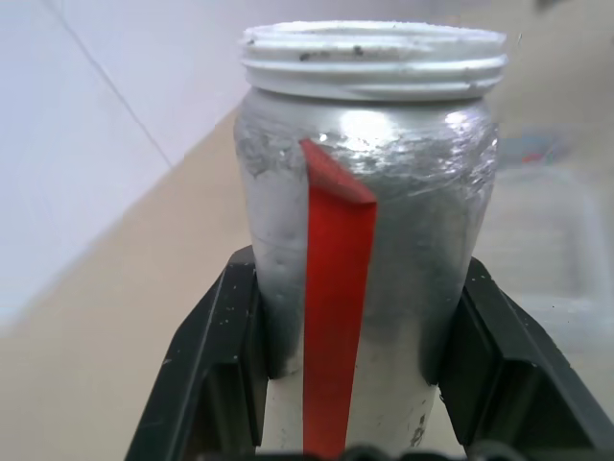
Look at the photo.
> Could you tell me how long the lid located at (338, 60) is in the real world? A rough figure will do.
42 millimetres
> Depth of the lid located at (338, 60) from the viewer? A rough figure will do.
54 millimetres
